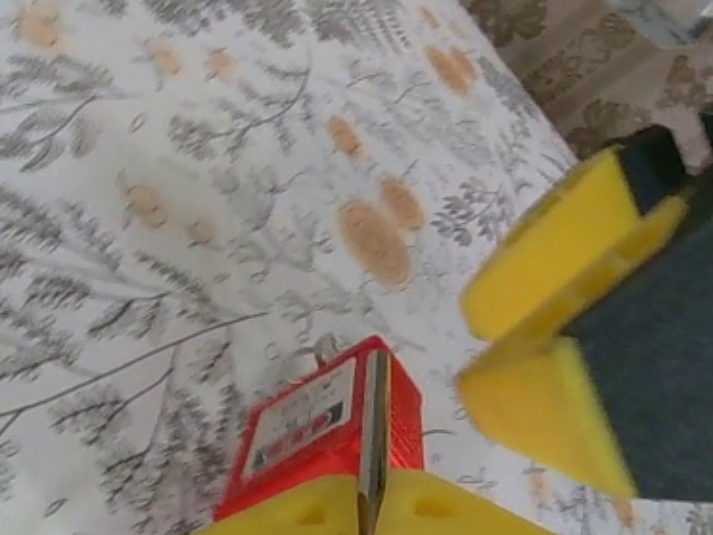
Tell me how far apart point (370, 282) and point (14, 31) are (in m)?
0.144

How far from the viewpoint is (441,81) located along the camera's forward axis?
0.456m

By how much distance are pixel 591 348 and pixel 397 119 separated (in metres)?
0.260

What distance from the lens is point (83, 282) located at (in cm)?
18.3

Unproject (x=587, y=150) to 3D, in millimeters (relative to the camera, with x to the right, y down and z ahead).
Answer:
(199, -101, 640)

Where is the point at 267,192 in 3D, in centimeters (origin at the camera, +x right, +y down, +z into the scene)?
(-3.1, -2.6, 26.0)

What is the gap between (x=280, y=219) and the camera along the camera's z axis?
0.258 m

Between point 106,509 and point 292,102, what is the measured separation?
19.2cm

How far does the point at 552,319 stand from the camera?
5.78 inches

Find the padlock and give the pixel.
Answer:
(311, 430)

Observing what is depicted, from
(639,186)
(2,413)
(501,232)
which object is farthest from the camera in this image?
(501,232)

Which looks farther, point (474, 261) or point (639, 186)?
point (474, 261)

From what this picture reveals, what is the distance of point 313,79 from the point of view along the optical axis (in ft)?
1.086

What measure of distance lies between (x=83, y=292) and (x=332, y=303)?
9.4 cm

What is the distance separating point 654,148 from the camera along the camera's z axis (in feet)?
0.666

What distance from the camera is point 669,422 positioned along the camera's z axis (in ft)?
0.442

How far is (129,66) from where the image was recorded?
0.789 feet

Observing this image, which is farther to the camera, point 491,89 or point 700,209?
point 491,89
